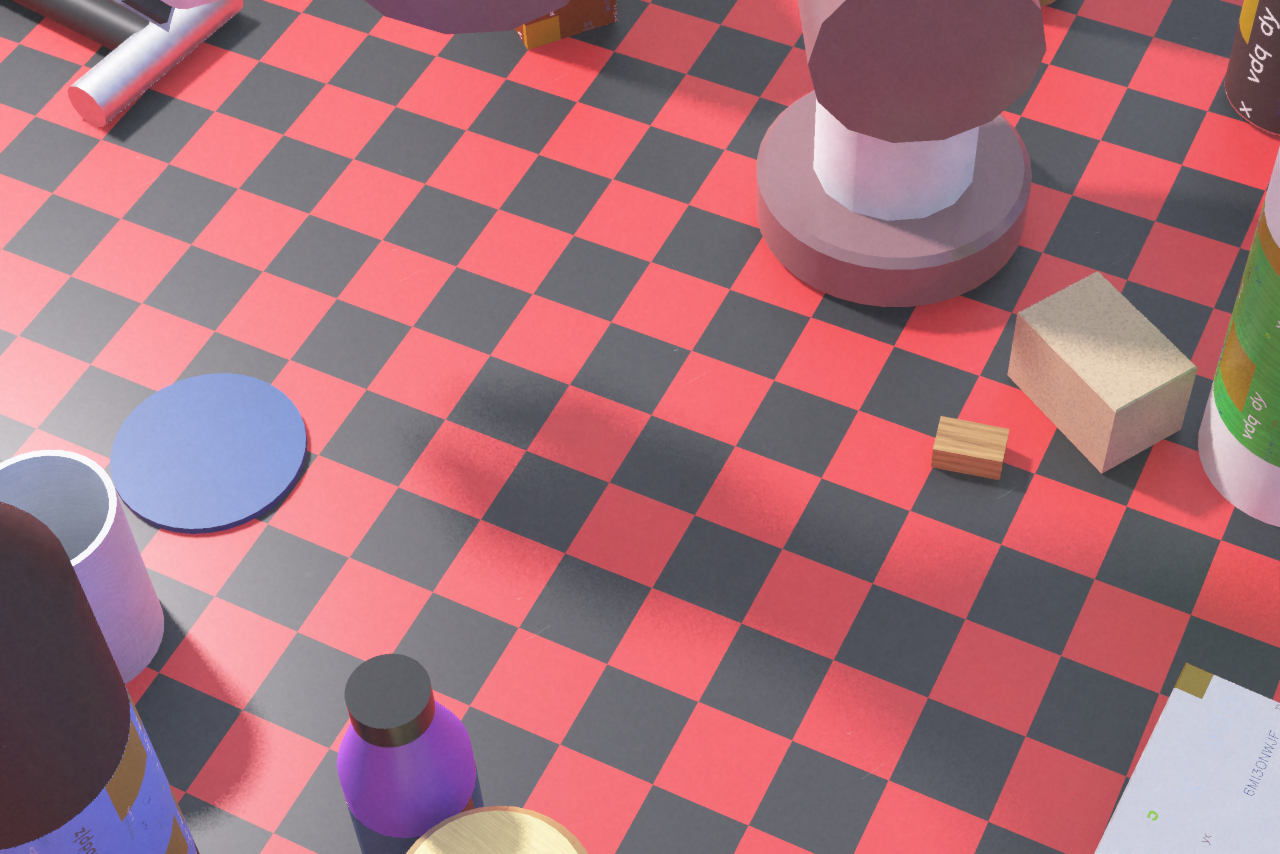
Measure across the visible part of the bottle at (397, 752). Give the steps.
True size ≈ 4.8 cm
Opposite edges: (337, 770), (467, 732)
Apparent size = sqrt((467 - 337)^2 + (770 - 732)^2) = 135 px
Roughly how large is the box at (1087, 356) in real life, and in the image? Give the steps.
True size ≈ 8.5 cm
Opposite edges: (1036, 303), (1165, 437)
Apparent size = sqrt((1165 - 1036)^2 + (437 - 303)^2) = 186 px
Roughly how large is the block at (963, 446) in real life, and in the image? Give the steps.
True size ≈ 3.1 cm
Opposite edges: (935, 441), (1004, 454)
Apparent size = sqrt((1004 - 935)^2 + (454 - 441)^2) = 70 px
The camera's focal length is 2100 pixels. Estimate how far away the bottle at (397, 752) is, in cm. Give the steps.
Distance = focal length * true size / apparent size = 2100 * 4.8 / 135 = 74.7 cm
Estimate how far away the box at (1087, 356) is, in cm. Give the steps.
Distance = focal length * true size / apparent size = 2100 * 8.5 / 186 = 96.0 cm
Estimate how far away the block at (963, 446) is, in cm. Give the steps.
Distance = focal length * true size / apparent size = 2100 * 3.1 / 70 = 93.0 cm
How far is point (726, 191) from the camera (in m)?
1.08
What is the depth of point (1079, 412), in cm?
95.2
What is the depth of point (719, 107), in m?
1.12
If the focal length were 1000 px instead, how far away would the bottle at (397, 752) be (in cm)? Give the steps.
Distance = focal length * true size / apparent size = 1000 * 4.8 / 135 = 35.6 cm
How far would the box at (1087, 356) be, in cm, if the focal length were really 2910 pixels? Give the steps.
Distance = focal length * true size / apparent size = 2910 * 8.5 / 186 = 133.0 cm
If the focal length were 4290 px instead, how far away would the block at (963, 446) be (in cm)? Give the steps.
Distance = focal length * true size / apparent size = 4290 * 3.1 / 70 = 190.0 cm
